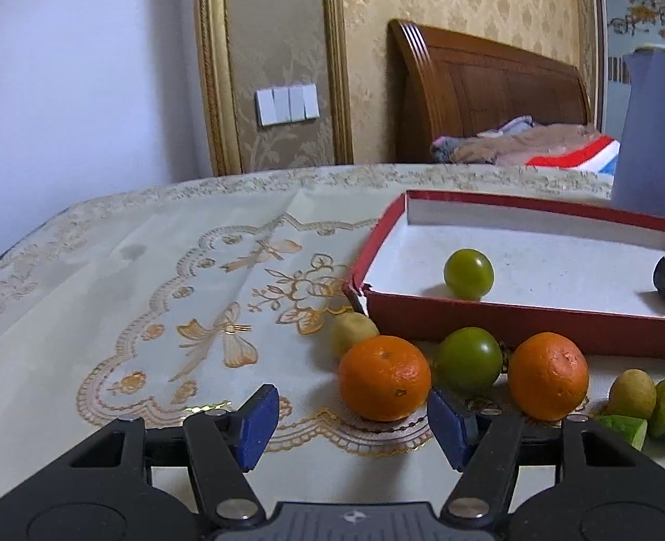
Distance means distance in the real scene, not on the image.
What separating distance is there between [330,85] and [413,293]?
2.897ft

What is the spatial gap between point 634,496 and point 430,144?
1.203 meters

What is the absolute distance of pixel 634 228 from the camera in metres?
0.312

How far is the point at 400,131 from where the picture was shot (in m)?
1.224

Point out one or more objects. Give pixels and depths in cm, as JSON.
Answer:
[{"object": "green fruit", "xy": [469, 273], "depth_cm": 24.8}, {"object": "red tray", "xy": [516, 319], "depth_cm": 19.4}, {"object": "embroidered tablecloth", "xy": [147, 290], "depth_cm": 31.3}]

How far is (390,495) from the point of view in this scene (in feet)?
0.466

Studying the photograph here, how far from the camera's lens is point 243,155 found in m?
0.901

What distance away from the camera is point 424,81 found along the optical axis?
109.7 cm

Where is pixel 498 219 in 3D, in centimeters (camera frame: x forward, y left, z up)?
(35.8, -16.0, 5.2)

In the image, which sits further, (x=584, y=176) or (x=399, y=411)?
(x=584, y=176)

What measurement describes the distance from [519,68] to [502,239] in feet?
5.227

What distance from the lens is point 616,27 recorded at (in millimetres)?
2245

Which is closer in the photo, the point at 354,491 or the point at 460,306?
the point at 354,491

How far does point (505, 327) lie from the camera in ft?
0.652

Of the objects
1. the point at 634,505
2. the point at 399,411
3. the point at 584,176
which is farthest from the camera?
the point at 584,176

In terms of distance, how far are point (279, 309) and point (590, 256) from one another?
0.904 feet

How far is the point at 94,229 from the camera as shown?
0.484 metres

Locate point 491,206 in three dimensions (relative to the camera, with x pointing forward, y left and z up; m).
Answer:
(0.357, -0.152, 0.064)
